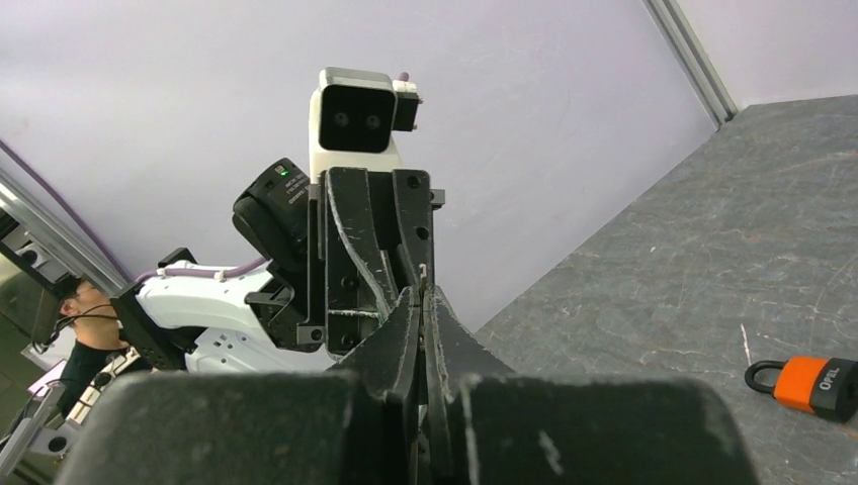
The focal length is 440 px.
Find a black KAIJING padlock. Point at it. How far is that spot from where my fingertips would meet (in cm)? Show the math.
Where the fingertips would meet: pixel (423, 294), depth ≈ 14.9 cm
Black KAIJING padlock: pixel (814, 388), depth ≈ 31.7 cm
Ahead = object depth − fingertip depth = 31.7 − 14.9 = 16.8 cm
Right of the fingertips ≈ 28.5 cm
Down from the fingertips ≈ 8.9 cm
Straight-line distance = √(ahead² + right² + down²) = √(16.8² + 28.5² + 8.9²) = 34.3 cm
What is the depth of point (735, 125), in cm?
72.0
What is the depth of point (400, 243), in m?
0.220
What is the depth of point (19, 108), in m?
0.665
